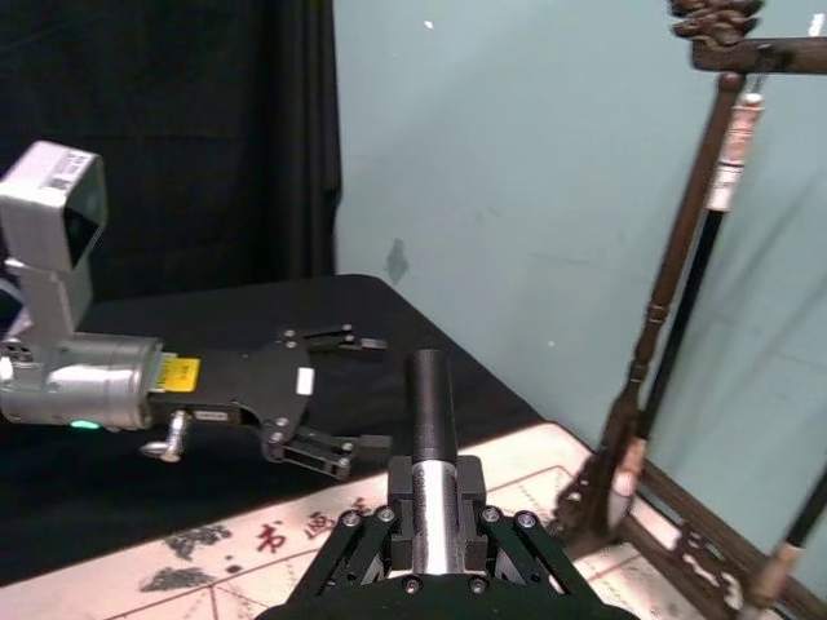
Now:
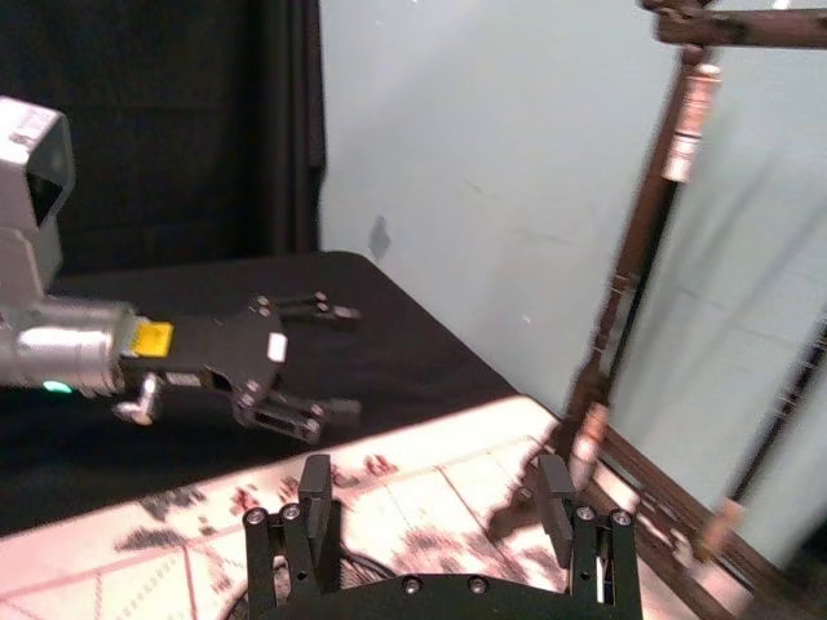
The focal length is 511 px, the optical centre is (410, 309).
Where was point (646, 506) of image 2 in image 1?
[691, 545]
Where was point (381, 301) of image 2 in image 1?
[400, 325]
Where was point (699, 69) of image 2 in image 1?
[742, 98]
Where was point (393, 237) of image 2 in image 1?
[411, 260]
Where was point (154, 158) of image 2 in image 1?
[172, 185]
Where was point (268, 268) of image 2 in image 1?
[285, 293]
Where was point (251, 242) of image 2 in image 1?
[267, 266]
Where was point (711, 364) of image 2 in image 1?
[749, 392]
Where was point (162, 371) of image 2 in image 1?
[190, 407]
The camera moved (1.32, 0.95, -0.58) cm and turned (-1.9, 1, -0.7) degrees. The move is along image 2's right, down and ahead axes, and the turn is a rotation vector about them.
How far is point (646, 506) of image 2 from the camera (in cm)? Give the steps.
Match in image 1: (691, 545)
Lens distortion: small
With the camera's turn undone = (691, 545) rotated by (1.9, -1, 0.7) degrees = (673, 526)
Disparity in x = 673 - 646 = 27 px
Pixels from centre = 673 - 410 = 263 px
Depth = (focal length · move right - pixels from centre · move ahead) / disparity = (511 · 1.32 - 263 · (-0.58)) / 27 = (674.52 - (-152.54)) / 27 = 827.06 / 27 = 30.6 cm
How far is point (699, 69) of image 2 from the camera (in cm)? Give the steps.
Match in image 1: (742, 98)
Lens distortion: small
With the camera's turn undone = (742, 98) rotated by (1.9, -1, 0.7) degrees = (737, 84)
Disparity in x = 737 - 699 = 38 px
Pixels from centre = 737 - 410 = 327 px
Depth = (focal length · move right - pixels from centre · move ahead) / disparity = (511 · 1.32 - 327 · (-0.58)) / 38 = (674.52 - (-189.66)) / 38 = 864.18 / 38 = 22.7 cm
